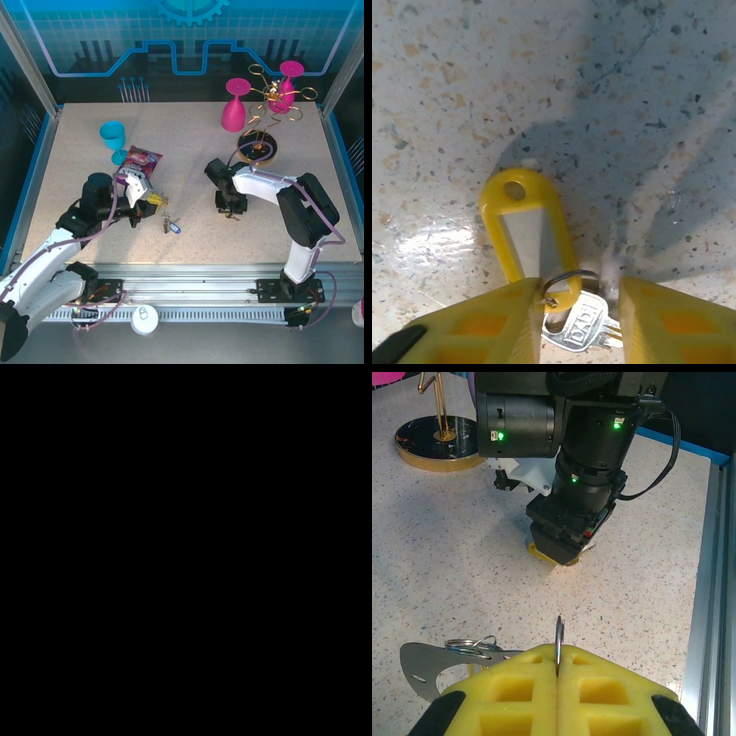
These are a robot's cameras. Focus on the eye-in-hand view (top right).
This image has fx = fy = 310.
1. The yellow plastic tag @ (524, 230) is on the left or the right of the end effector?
left
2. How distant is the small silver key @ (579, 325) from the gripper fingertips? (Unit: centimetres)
about 2 centimetres
